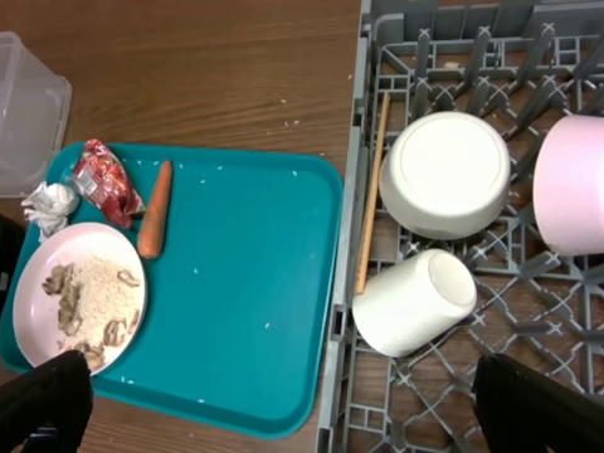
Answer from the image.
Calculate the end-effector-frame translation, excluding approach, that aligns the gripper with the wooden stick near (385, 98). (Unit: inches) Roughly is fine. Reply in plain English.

Shift it 4 inches right and 0 inches up.

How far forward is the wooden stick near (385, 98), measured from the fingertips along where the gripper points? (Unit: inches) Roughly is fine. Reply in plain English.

About 16 inches along the axis.

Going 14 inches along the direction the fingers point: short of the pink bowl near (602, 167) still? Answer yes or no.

No.

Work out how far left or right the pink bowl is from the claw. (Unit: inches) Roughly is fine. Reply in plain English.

About 9 inches right.

